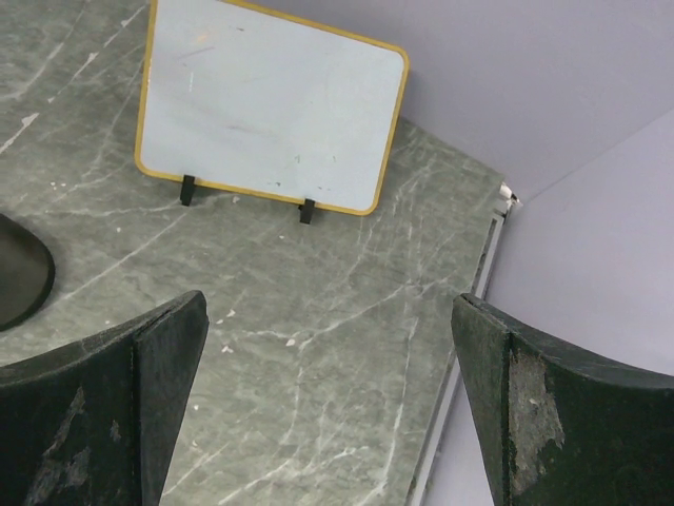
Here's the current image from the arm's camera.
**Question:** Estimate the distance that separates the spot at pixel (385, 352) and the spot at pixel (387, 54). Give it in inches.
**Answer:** My estimate is 14.4 in.

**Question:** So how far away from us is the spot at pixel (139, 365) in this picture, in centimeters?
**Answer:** Around 10.2 cm.

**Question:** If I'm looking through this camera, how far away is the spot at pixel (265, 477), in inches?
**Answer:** Maybe 17.3 in.

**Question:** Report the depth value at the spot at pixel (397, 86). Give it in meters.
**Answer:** It's roughly 0.514 m from the lens.

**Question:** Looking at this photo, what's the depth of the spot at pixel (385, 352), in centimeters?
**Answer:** I'd estimate 51.9 cm.

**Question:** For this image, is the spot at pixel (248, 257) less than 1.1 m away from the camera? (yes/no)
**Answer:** Yes.

